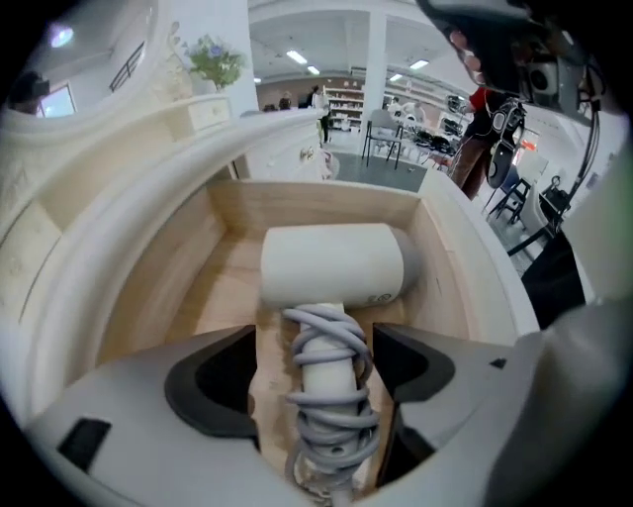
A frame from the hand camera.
Question: Estimate depth: point column 292, row 336. Report lengths in inches. Digits only.
Answer: 5

Question: Determine whether point column 365, row 264 is positioned at a distance of less than 1.9 inches from the camera.
Answer: No

Question: Locate the white hair dryer with one point.
Answer: column 331, row 262

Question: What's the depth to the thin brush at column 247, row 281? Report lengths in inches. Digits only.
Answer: Not found

Question: How far away from the viewer does the open wooden drawer at column 326, row 203 sit? Report lengths in inches. Digits only.
Answer: 6

